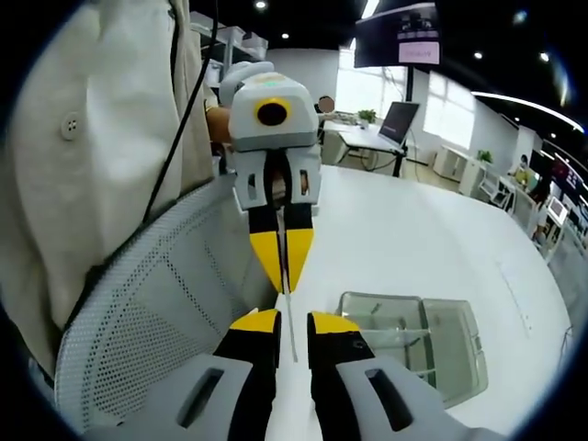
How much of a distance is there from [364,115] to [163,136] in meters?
3.355

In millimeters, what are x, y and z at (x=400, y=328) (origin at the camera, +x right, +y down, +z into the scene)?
(149, 146, 216)

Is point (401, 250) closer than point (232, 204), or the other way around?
point (232, 204)

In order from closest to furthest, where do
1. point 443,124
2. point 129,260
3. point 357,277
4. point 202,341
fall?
1. point 129,260
2. point 202,341
3. point 357,277
4. point 443,124

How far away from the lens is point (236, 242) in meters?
0.268

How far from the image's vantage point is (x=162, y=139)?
0.453 ft

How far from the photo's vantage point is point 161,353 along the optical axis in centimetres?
11.5

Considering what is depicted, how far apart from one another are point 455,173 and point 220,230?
16.385 ft

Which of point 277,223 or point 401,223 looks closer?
point 277,223

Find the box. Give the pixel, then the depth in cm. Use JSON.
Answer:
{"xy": [413, 345], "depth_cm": 18.0}

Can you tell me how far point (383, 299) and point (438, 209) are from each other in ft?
1.654

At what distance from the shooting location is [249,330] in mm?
77

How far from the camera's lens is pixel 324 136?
2813mm

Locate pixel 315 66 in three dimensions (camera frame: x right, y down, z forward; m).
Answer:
(0.502, -3.787, 3.503)

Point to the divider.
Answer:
(290, 338)

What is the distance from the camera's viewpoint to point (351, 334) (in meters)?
0.077

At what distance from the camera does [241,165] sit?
163 millimetres

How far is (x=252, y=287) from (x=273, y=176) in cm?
17.6

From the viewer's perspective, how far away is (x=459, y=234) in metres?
0.411
